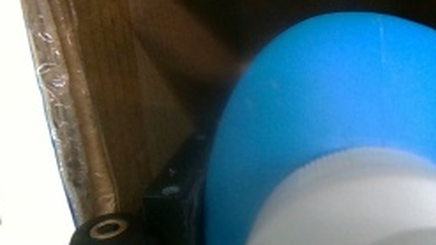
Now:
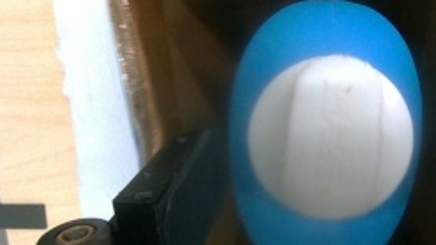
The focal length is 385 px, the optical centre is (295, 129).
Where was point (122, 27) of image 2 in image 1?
[47, 38]
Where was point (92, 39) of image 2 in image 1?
hidden
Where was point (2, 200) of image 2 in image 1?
out of view
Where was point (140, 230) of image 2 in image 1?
on the gripper
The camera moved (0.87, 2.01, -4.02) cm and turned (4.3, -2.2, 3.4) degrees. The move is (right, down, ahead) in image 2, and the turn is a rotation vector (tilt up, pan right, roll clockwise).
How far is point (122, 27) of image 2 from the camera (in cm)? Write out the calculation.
Match in image 1: (47, 38)
Lens distortion: small
With the camera's turn undone = (47, 38) rotated by (-4.3, 2.2, -3.4) degrees = (67, 84)
Shift in y = 84 - 27 = 57 px
Pixels from centre = 84 - 129 = -45 px
Depth = (focal length * move down - pixels from centre * move ahead) / shift = (385 * 2.01 - (-45) * (-4.02)) / 57 = (773.85 - 180.9) / 57 = 592.95 / 57 = 10.4 cm
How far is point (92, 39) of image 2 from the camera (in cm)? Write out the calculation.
Match in image 1: hidden, so can't triangulate
Estimated depth: about 28.1 cm
